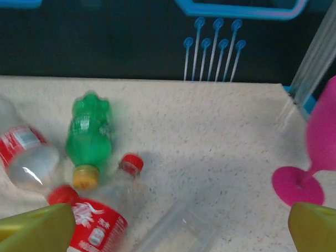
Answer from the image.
Q1. Identify the one nearer the gripper fingertips: the green bottle located at (88, 132) or the pink goblet located at (332, 127).
A1. pink goblet

